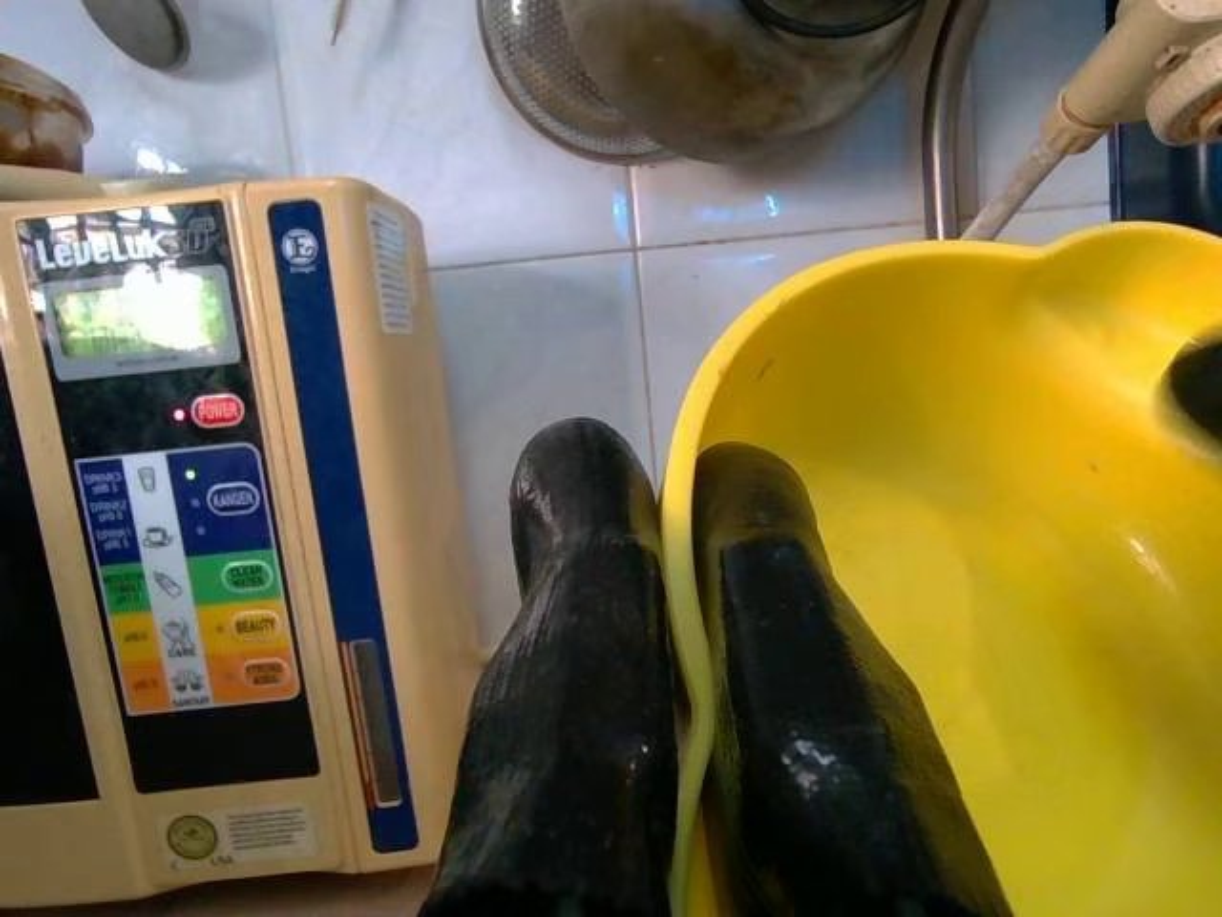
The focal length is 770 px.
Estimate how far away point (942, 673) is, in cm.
14.5
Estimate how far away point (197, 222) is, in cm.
26.7
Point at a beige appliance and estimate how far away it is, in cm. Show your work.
Pixel: (239, 660)
Opposite edges: (238, 184), (238, 875)
Size in pixels = 875 - 184 = 691 px
Actual size ≈ 26.1 cm
Depth = focal length * actual size / size in pixels = 770 * 26.1 / 691 = 29.1 cm
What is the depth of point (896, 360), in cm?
14.1
